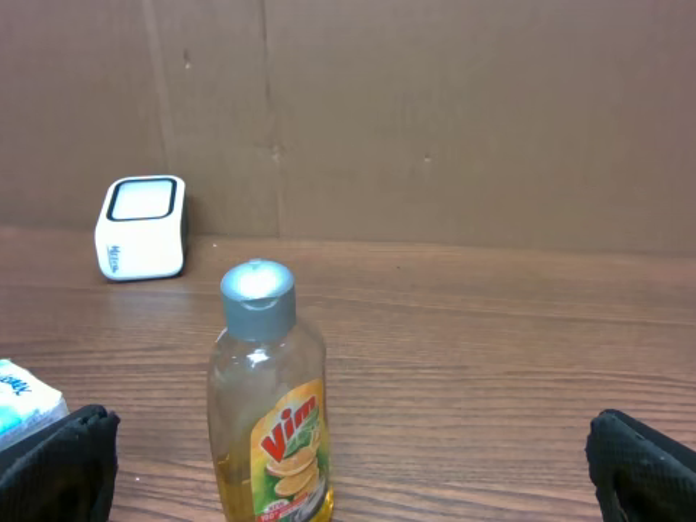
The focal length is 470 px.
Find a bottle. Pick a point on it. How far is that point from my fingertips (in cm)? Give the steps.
Where the fingertips would meet: pixel (363, 431), depth ≈ 9.5 cm
Bottle: pixel (267, 399), depth ≈ 20.6 cm
Forward = object depth - fingertip depth = 20.6 - 9.5 = 11.1 cm
Right of the fingertips ≈ -4.2 cm
Down from the fingertips ≈ 2.7 cm
Straight-line distance = √(forward² + right² + down²) = √(11.1² + (-4.2)² + 2.7²) = 12.2 cm
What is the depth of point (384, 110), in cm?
56.0
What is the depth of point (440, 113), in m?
0.55
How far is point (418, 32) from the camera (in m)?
0.52
